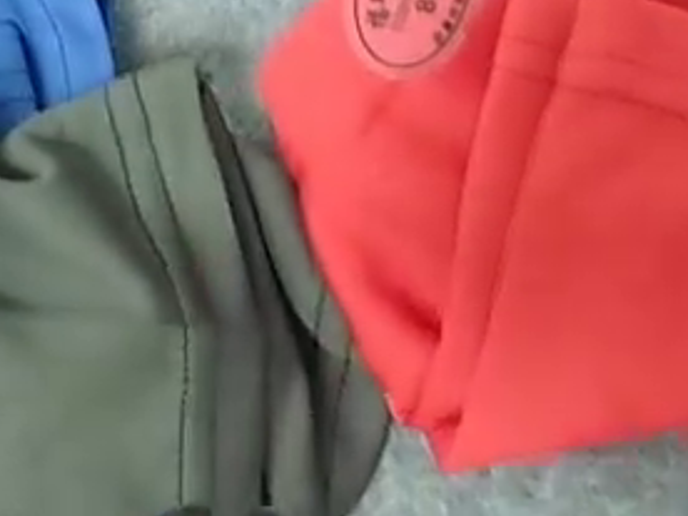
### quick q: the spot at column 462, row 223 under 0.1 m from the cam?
No

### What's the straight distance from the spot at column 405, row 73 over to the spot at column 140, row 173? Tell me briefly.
0.053 m or so.

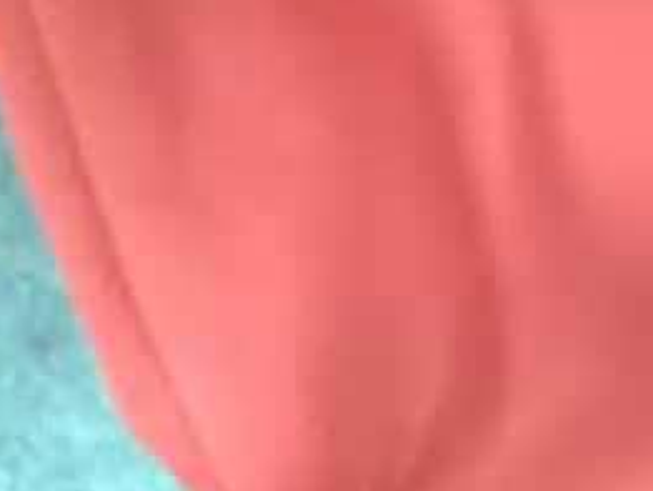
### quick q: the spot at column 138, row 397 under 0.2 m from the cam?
Yes

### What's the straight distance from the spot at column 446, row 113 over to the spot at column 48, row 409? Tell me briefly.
0.081 m or so.

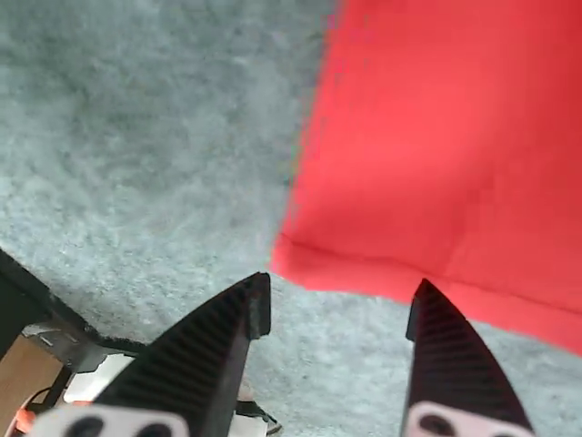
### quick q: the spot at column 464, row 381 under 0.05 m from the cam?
No

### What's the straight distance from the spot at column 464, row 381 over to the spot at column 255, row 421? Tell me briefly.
0.179 m or so.

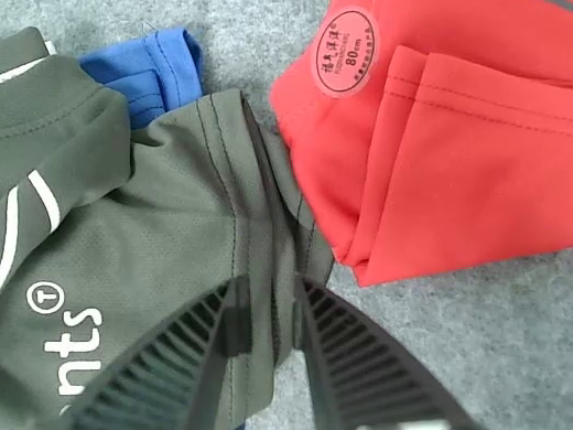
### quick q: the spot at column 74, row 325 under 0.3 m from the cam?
Yes

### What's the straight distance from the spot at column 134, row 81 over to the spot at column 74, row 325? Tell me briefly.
0.104 m or so.

